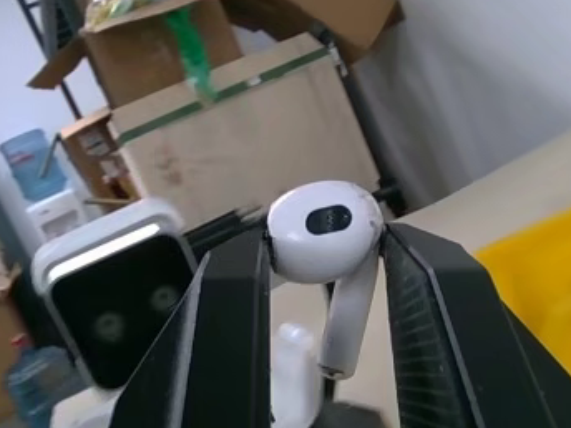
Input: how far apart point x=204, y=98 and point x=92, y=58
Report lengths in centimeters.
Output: 19.8 centimeters or so.
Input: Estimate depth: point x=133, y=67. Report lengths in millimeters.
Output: Point x=133, y=67 sits about 1079 millimeters away.
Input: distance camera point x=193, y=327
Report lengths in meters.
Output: The camera is 0.072 meters from point x=193, y=327.
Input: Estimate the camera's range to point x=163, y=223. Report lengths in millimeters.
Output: Point x=163, y=223 sits about 189 millimeters away.
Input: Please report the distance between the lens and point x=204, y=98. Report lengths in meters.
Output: 1.097 meters from the camera.
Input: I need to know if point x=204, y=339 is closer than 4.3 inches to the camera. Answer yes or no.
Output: yes
